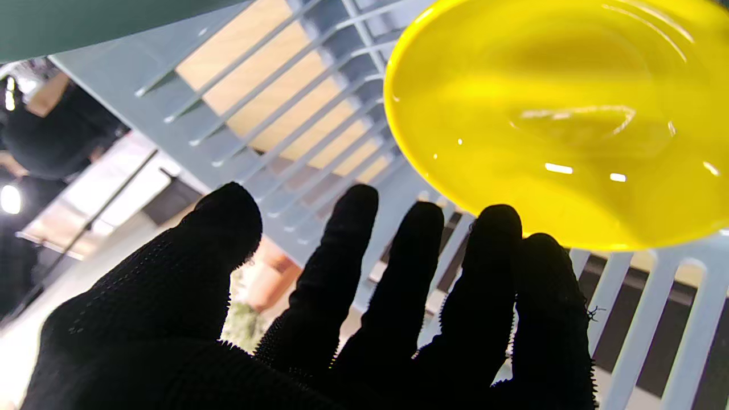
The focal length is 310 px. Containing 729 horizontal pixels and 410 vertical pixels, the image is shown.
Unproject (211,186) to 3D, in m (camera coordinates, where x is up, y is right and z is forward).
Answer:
(0.018, -0.106, 0.232)

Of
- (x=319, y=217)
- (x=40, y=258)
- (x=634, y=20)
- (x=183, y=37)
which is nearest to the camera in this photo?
(x=634, y=20)

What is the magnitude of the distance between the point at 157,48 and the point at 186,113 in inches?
1.60

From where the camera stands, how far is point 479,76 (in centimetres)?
17.2

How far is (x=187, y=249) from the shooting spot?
7.1 cm

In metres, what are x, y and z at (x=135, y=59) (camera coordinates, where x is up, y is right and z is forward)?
(0.088, -0.127, 0.180)

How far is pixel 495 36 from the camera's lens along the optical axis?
0.154 meters

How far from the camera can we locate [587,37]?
13.9 centimetres

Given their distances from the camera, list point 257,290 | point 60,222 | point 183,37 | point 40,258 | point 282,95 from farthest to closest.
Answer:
point 40,258, point 60,222, point 257,290, point 282,95, point 183,37

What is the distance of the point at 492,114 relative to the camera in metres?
0.183

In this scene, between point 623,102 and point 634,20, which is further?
point 623,102

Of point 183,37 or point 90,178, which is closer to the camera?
point 183,37

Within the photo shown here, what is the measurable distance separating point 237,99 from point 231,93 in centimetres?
1.6

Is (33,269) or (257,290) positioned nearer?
(257,290)

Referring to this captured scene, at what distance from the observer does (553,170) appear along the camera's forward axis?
18.0cm

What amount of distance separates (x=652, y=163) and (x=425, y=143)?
10.9 centimetres

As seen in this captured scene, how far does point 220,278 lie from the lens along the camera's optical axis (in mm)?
72

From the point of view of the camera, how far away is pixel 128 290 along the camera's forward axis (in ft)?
0.201

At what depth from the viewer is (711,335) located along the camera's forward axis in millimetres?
150

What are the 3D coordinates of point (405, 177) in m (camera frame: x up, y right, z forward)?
(0.031, 0.049, 0.297)

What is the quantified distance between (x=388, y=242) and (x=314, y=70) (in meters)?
0.248

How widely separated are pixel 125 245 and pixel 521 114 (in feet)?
3.071

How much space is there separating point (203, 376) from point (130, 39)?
0.202 meters
